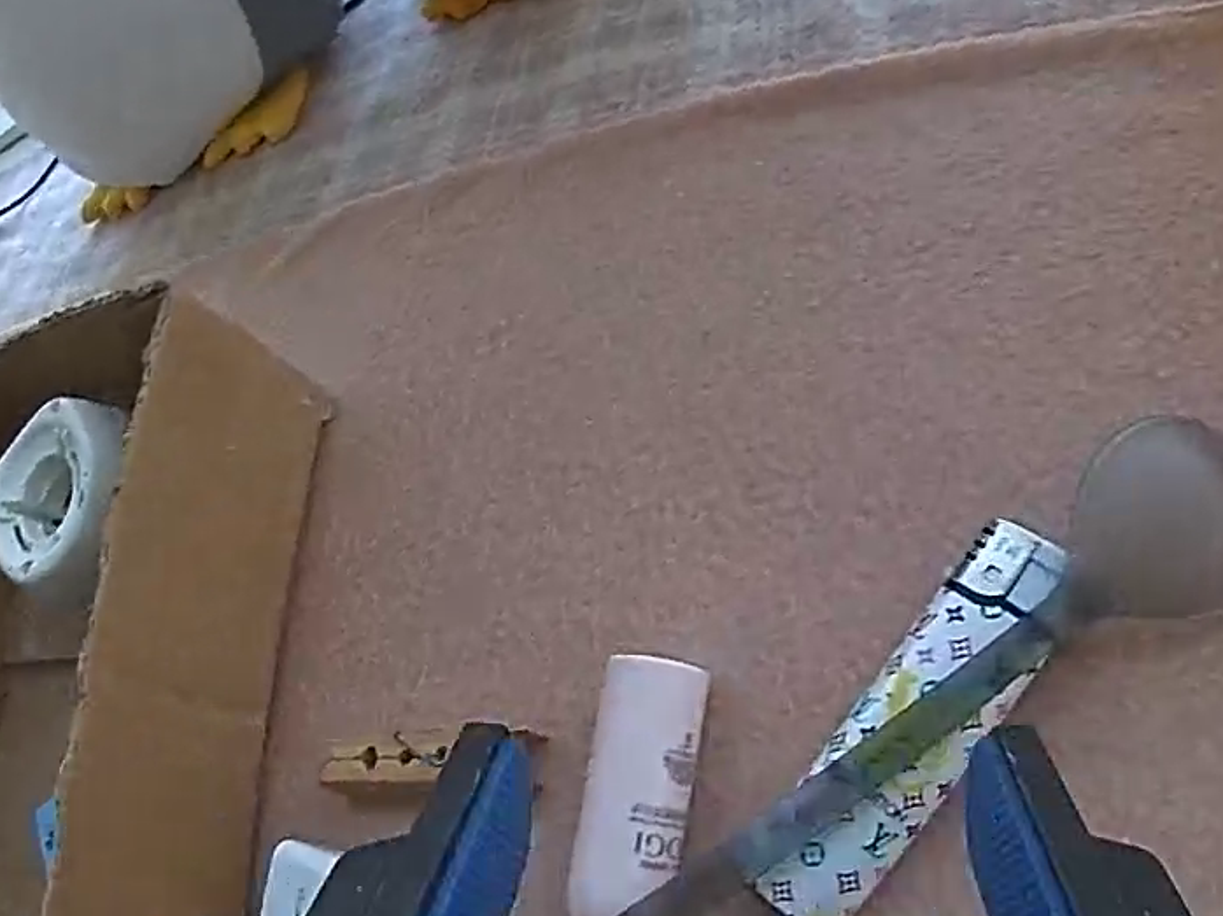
the white bottle near [647, 727] measured width:
2.0 centimeters
object length the white bottle near [647, 727]:
4.8 centimeters
camera-to-white bottle near [647, 727] distance:
19.7 centimeters
